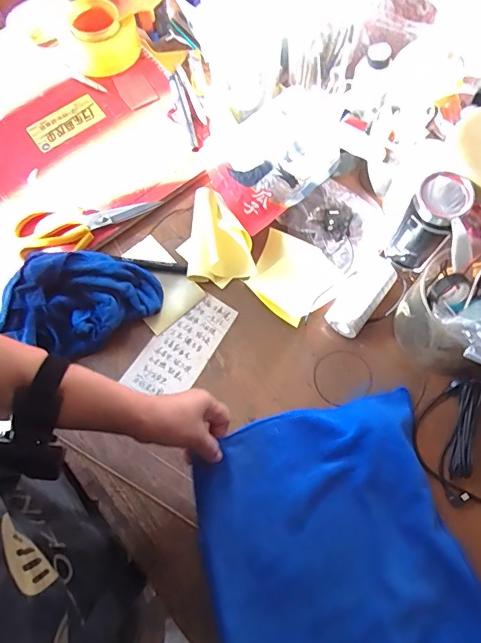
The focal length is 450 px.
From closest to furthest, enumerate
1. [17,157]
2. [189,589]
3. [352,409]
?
1. [189,589]
2. [352,409]
3. [17,157]

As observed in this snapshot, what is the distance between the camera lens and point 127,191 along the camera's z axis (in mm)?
665

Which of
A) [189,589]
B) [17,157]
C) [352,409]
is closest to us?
[189,589]

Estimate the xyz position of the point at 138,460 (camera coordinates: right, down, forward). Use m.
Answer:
(-0.122, 0.168, 0.548)

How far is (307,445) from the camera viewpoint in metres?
0.54

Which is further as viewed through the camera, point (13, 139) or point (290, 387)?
point (13, 139)

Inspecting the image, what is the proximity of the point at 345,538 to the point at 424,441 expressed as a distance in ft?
0.54

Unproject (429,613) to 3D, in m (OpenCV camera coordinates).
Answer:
(0.201, 0.310, 0.481)

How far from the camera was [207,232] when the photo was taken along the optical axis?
2.055ft

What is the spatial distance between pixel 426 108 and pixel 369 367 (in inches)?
12.69

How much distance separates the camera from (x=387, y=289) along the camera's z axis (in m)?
0.59

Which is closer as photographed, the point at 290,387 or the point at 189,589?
the point at 189,589

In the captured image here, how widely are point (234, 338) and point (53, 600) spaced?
37.4 centimetres

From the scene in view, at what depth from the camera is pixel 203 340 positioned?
60.3 centimetres

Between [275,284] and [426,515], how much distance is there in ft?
1.08

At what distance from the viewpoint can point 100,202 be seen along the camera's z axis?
2.152 feet

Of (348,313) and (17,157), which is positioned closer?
(348,313)

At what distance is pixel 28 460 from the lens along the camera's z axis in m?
0.39

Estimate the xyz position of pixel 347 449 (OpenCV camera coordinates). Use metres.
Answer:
(0.127, 0.152, 0.537)

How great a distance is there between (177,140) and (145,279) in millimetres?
227

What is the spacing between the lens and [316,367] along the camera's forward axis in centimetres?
58.3

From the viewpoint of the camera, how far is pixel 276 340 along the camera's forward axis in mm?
599

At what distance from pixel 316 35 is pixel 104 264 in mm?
407
